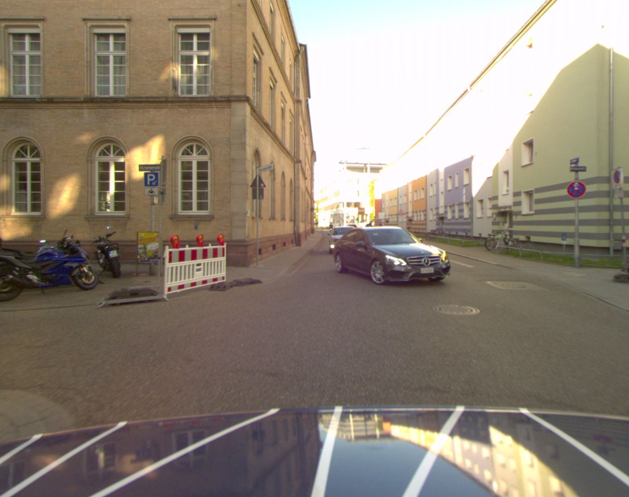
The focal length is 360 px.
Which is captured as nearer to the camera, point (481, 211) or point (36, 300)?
point (36, 300)

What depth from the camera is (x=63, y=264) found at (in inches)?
325

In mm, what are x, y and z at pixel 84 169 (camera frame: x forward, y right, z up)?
(13157, -8009, 2809)

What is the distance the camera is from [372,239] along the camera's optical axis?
1038 cm

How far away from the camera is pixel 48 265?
812 cm

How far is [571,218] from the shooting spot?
1510cm

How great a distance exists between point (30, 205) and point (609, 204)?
2178cm

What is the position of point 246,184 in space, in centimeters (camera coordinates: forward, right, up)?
(1266, -232, 228)

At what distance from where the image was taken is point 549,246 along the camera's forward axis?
17.1m

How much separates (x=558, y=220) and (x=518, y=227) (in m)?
3.84

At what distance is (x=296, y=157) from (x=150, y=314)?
19233 mm

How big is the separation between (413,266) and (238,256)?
21.4 ft

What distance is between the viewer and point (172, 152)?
1284cm

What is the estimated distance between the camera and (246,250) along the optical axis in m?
12.7

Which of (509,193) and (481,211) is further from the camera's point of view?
(481,211)

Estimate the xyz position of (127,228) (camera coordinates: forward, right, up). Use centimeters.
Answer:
(1368, -676, 79)

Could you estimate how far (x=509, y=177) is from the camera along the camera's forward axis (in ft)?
68.9

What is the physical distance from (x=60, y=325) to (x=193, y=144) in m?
8.16

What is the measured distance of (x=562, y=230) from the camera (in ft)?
51.8

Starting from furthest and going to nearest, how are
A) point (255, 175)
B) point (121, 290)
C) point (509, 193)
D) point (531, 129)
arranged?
point (509, 193) > point (531, 129) > point (255, 175) > point (121, 290)

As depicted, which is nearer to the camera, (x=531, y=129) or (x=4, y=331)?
(x=4, y=331)

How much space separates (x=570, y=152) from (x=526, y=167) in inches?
149

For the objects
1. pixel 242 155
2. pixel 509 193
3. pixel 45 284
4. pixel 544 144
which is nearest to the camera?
pixel 45 284
